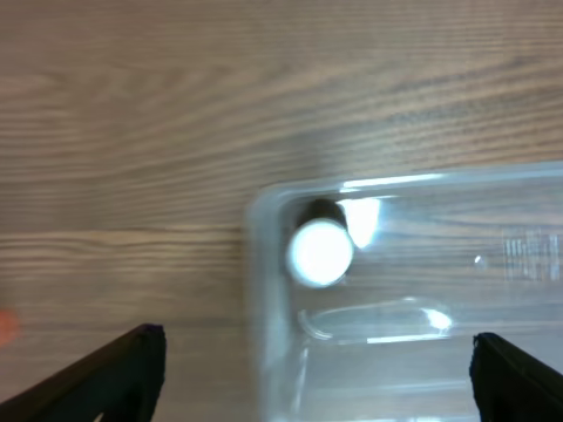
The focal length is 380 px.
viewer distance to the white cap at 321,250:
18 cm.
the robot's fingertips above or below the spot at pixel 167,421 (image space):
Above.
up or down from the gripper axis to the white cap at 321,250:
Down.
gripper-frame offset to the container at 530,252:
17 cm to the right, then 9 cm down, then 18 cm forward.
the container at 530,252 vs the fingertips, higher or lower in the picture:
Higher.
